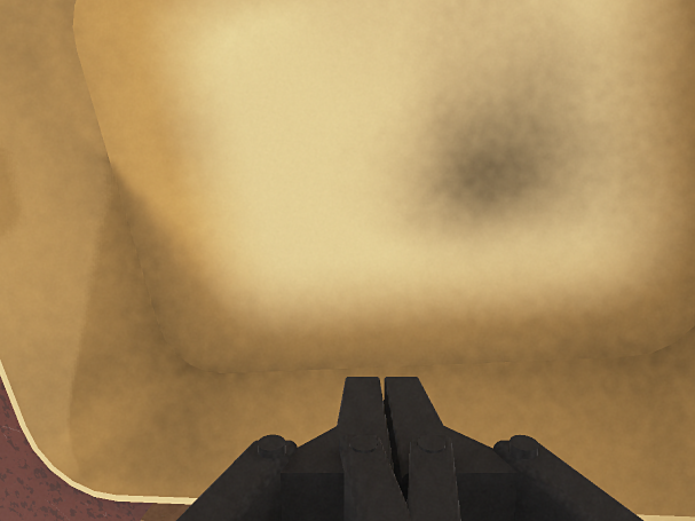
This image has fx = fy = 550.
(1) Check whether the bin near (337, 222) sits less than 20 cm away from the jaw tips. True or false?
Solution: True
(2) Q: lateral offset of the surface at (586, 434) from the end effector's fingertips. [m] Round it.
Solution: right by 0.06
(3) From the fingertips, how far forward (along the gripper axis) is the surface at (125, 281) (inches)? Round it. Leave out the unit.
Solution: 4
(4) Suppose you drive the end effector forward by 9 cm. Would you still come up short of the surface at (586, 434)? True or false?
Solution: False
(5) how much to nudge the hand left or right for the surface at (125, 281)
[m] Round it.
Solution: left by 0.10
